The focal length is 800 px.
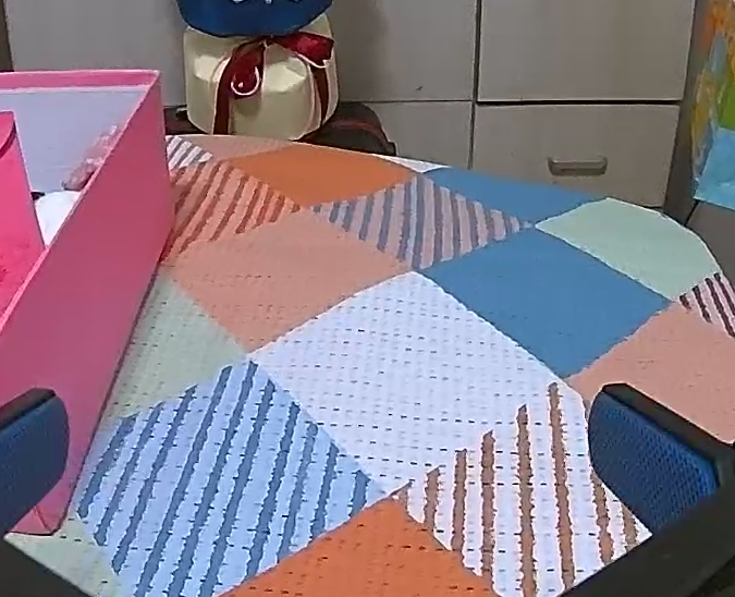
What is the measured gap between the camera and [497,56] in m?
1.153

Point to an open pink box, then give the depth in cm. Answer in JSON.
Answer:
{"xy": [109, 250], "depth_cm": 39.8}

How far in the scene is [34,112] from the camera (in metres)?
0.502

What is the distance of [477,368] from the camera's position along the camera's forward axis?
43.2 cm

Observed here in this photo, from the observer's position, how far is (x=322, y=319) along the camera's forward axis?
0.460m

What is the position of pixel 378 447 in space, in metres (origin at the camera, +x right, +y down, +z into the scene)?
(0.006, 0.071, 0.384)

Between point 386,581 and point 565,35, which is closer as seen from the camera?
point 386,581

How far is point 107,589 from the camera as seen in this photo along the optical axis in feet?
1.002

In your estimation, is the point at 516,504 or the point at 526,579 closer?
the point at 526,579

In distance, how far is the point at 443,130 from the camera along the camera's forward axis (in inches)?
47.77

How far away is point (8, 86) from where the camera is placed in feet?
1.616

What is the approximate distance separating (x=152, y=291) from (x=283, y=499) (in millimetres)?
188

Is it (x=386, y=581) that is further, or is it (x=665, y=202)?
(x=665, y=202)

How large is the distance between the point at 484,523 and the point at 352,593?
68mm

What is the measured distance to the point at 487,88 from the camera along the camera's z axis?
117.9 cm

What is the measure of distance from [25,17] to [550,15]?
30.56 inches

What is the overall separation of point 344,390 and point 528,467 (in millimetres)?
102

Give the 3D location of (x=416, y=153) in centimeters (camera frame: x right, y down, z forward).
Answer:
(7.6, -22.2, 123.2)

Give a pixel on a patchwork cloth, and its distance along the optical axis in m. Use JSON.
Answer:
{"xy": [403, 337], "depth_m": 0.450}
